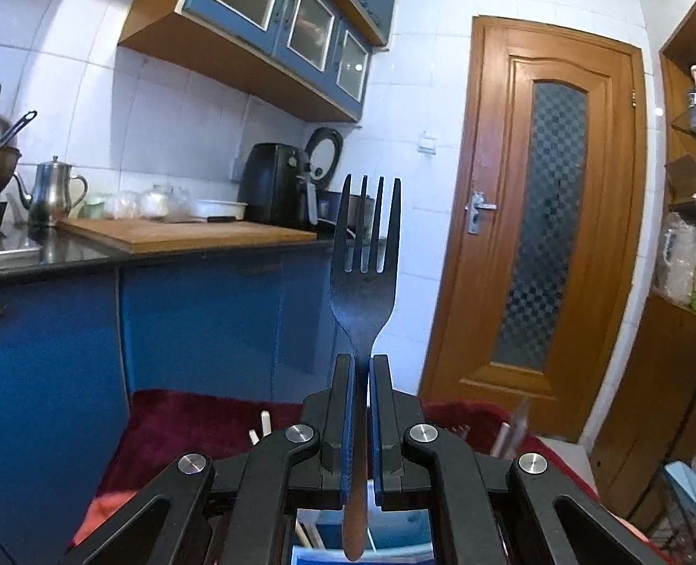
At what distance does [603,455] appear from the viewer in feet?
3.380

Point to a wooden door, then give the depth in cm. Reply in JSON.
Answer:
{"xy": [537, 227], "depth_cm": 129.4}

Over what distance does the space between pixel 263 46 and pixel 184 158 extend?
46.7 cm

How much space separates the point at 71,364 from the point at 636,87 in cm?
207.2

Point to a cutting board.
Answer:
(187,232)

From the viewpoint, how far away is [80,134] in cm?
67.9

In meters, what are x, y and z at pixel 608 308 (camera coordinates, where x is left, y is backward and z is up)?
(-1.120, -1.198, -0.121)

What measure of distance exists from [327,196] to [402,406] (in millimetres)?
1354

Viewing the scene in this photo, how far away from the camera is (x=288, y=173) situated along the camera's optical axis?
1121mm

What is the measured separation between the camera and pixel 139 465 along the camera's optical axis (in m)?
0.296

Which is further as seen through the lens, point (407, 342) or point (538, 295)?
point (407, 342)

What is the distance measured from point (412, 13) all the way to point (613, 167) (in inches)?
47.80

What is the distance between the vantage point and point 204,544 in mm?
54

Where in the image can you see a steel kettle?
(52,193)

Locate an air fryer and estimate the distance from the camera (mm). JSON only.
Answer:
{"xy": [274, 190], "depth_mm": 1100}

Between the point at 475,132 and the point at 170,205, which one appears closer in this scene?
the point at 170,205

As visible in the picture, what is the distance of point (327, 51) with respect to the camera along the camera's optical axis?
44.24 inches

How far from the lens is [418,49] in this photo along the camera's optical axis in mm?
1381

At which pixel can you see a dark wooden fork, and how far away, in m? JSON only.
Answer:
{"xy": [363, 296], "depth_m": 0.124}

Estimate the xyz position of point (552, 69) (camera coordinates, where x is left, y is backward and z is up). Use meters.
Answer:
(-0.898, -1.137, 0.945)

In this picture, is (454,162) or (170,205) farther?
(454,162)

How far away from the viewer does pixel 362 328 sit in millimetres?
123
